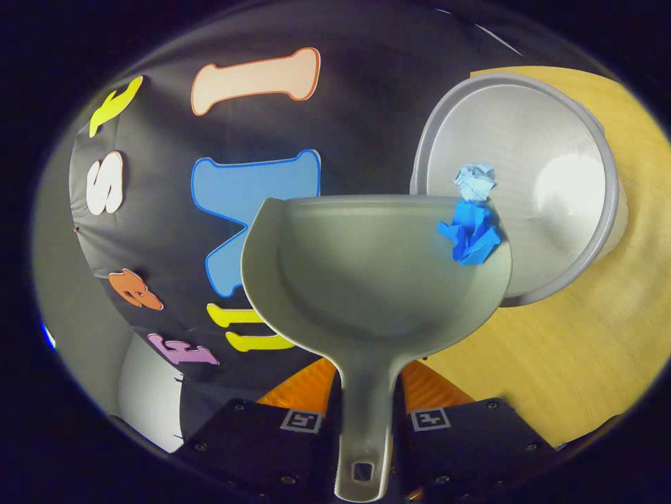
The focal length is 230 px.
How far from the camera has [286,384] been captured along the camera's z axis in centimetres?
9.6

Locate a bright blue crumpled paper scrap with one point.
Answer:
(472, 234)

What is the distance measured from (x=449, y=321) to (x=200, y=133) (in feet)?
1.888

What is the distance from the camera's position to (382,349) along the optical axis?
127 mm

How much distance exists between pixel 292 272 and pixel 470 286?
0.462 ft

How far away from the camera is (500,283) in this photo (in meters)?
0.114

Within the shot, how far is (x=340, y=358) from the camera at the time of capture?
4.65 inches

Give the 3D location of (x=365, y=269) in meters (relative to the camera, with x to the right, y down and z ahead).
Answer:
(0.023, 0.016, 0.171)

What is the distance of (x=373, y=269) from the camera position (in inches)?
6.67

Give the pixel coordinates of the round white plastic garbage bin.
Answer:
(534, 175)

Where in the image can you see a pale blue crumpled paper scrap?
(476, 180)

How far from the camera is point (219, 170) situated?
0.413 meters

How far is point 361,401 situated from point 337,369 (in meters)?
0.026

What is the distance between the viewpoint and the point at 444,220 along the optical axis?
16.8cm

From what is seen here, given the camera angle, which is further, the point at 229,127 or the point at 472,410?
the point at 229,127

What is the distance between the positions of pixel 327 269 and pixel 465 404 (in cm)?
14.3

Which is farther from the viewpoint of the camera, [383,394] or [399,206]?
[399,206]

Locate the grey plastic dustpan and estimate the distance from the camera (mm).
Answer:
(365, 280), 168 mm

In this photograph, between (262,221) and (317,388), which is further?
(262,221)

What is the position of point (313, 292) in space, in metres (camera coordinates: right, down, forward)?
(-0.018, 0.035, 0.171)

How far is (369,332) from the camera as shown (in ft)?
0.481
